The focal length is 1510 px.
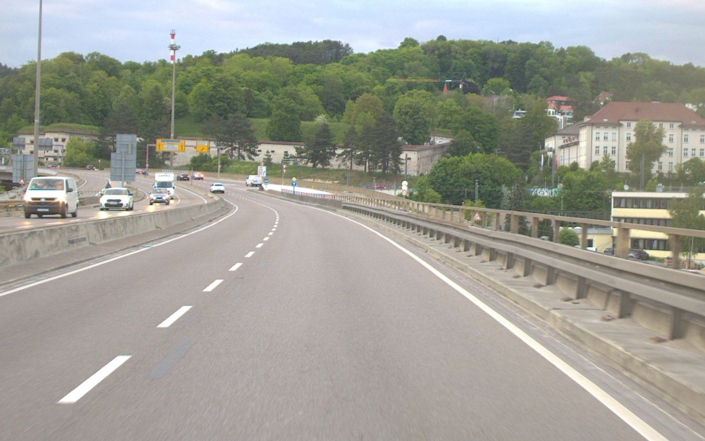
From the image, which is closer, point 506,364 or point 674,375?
point 674,375

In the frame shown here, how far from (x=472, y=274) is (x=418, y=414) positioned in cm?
1669

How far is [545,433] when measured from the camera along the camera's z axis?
940cm

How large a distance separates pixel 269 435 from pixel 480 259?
65.9 feet

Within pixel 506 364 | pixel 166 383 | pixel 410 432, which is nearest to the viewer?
pixel 410 432

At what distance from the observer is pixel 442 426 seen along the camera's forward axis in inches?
379

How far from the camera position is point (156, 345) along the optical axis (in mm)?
14336

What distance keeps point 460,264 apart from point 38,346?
1635cm

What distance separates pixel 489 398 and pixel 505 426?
49.0 inches

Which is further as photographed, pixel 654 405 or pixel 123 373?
pixel 123 373

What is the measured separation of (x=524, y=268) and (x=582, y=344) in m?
10.2

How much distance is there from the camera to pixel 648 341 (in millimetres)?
13310

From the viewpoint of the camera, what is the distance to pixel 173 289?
73.0 ft

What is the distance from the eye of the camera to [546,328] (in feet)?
53.9

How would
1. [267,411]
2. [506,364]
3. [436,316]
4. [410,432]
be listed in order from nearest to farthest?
[410,432], [267,411], [506,364], [436,316]

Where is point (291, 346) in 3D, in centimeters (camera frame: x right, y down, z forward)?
(-59, 120, 1443)

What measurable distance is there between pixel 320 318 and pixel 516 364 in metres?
4.86

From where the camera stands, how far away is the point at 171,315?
58.9 ft

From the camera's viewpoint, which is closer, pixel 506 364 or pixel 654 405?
pixel 654 405

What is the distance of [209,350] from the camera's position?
14.0 m

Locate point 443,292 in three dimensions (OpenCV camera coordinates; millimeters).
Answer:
(1337, 1045, 22163)

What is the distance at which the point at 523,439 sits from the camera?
9237mm

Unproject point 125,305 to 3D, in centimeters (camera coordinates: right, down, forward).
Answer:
(-290, 108, 1926)
